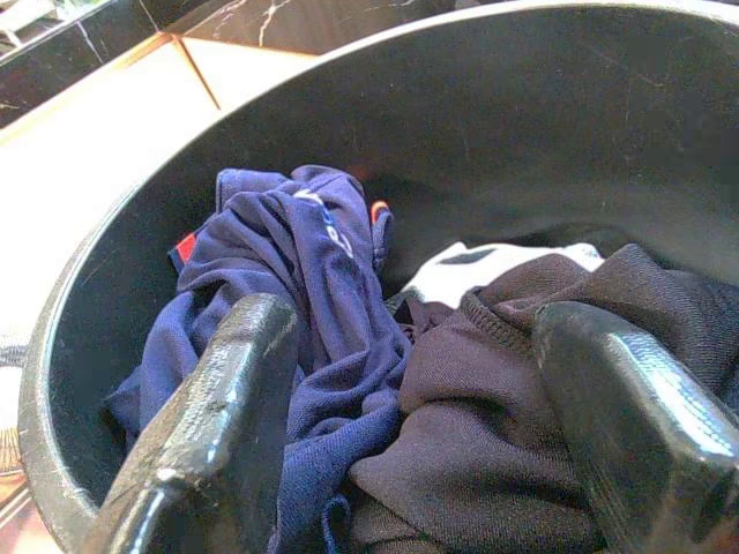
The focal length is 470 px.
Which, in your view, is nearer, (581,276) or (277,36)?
(581,276)

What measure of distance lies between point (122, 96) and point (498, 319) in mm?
866

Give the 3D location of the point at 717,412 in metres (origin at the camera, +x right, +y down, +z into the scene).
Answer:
(0.044, 0.017, 0.061)

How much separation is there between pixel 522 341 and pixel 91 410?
0.149 m

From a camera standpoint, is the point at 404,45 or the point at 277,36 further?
the point at 277,36

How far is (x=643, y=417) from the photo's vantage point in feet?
0.207

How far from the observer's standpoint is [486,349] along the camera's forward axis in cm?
12.2

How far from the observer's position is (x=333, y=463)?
0.405 feet

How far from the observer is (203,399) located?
63mm

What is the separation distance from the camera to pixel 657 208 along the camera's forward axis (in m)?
0.231

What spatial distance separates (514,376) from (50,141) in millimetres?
823

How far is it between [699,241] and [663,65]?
80 mm

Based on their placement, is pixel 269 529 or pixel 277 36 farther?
pixel 277 36

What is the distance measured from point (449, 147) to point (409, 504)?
0.220 meters

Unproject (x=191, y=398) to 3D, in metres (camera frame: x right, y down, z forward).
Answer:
(-0.025, 0.016, 0.064)

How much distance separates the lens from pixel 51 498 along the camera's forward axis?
4.22 inches

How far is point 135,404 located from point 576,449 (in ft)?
0.496

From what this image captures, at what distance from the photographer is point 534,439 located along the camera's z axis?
0.314 feet

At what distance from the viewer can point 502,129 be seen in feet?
0.834

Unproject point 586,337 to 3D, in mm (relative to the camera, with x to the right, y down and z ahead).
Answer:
(36, 10, 81)

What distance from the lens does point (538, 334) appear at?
0.101 meters

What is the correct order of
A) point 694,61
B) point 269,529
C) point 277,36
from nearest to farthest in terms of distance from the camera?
point 269,529
point 694,61
point 277,36

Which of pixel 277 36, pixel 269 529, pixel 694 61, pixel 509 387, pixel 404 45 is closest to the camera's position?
pixel 269 529
